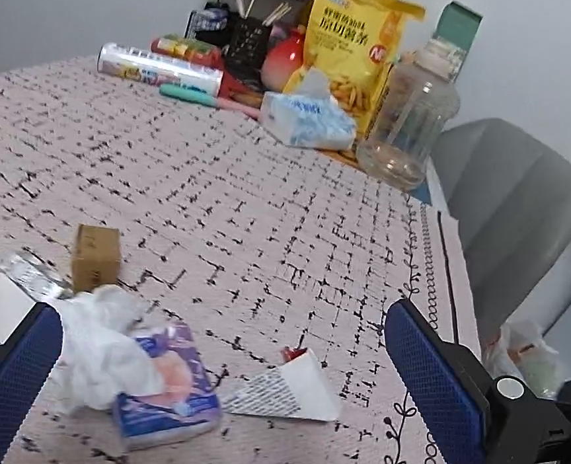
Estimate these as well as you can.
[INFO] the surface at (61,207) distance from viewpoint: 11.6 inches.
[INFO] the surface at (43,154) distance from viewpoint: 13.3 inches.
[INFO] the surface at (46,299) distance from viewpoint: 7.6 inches.
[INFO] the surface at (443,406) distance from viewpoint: 3.3 inches.
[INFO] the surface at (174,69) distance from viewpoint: 22.6 inches.
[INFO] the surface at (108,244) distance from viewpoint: 8.8 inches.
